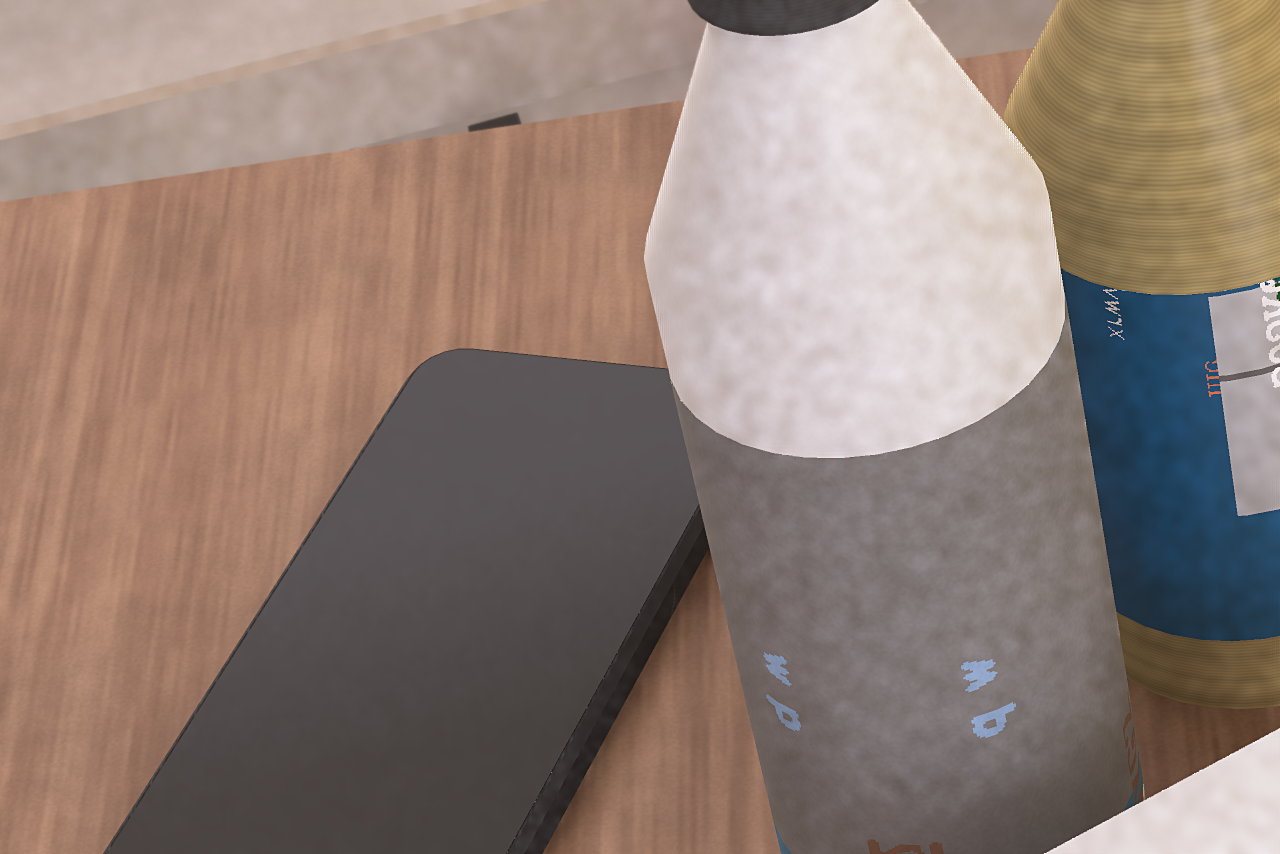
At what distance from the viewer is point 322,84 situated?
2024mm

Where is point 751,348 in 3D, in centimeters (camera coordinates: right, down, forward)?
(1.5, -1.1, 60.5)

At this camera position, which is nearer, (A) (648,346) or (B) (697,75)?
(B) (697,75)

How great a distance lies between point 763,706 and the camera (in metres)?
0.659

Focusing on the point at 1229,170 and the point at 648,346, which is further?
the point at 648,346

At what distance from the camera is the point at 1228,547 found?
0.697 m

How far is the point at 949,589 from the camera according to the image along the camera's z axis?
628 mm

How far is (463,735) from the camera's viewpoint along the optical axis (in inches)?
29.00

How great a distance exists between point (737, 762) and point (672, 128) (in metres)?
0.185

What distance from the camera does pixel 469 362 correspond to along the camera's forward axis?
2.676 ft

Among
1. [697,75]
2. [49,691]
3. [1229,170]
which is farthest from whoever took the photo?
[49,691]

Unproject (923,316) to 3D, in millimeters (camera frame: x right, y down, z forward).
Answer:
(38, -15, 600)

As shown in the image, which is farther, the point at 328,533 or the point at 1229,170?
the point at 328,533

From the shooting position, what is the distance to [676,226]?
611 mm

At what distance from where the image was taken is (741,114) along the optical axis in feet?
1.954

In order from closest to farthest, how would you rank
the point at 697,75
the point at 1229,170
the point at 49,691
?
the point at 697,75, the point at 1229,170, the point at 49,691

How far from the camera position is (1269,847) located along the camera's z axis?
2.026 ft

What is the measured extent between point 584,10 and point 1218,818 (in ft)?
4.676

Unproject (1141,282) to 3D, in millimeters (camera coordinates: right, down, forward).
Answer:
(75, -22, 667)

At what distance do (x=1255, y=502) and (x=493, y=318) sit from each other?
0.641 feet

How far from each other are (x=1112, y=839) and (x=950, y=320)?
0.262 ft

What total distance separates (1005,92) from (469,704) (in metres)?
0.193
